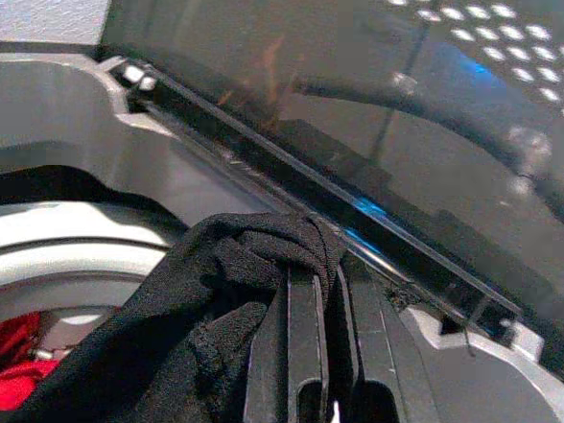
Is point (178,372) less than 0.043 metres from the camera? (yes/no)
No.

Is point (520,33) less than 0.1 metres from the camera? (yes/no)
No.

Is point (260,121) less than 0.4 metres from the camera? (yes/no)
Yes.

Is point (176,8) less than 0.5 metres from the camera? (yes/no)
Yes.

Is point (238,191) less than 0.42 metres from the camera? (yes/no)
Yes.

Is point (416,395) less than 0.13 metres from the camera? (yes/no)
Yes.

